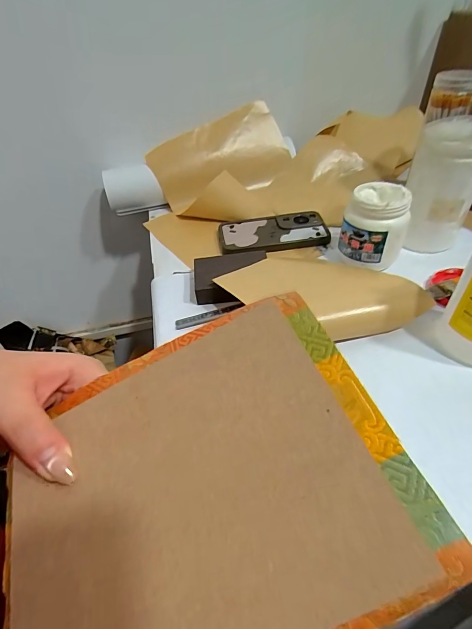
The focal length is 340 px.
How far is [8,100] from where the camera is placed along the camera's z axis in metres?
0.440

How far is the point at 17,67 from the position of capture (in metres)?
0.381

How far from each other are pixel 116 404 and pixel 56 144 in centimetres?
51.0

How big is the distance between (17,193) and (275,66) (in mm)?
494

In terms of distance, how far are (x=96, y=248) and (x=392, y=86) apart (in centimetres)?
73.7

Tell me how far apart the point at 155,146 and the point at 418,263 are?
18.53 inches

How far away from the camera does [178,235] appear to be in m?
0.588

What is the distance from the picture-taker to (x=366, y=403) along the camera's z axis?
146 millimetres

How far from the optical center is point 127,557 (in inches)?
5.38

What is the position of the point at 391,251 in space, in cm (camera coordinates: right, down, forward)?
(19.6, -7.9, 44.4)

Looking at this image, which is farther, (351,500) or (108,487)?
(108,487)

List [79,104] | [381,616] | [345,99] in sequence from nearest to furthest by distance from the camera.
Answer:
[381,616]
[79,104]
[345,99]

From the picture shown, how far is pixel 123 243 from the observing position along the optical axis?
2.369ft

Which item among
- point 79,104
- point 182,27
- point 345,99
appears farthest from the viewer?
point 345,99

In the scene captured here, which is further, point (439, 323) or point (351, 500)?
point (439, 323)

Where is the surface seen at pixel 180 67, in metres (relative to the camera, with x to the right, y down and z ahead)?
(-0.069, -0.306, 0.435)

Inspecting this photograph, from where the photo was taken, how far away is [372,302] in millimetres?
377

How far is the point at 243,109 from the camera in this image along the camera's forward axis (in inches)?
23.81

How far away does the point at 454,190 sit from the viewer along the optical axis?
0.424 m

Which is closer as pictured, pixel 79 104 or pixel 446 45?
pixel 79 104

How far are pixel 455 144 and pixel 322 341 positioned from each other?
0.367 m

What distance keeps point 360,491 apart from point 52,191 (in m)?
0.693

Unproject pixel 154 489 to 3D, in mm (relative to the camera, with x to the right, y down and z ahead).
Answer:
(-35, 77, 147)
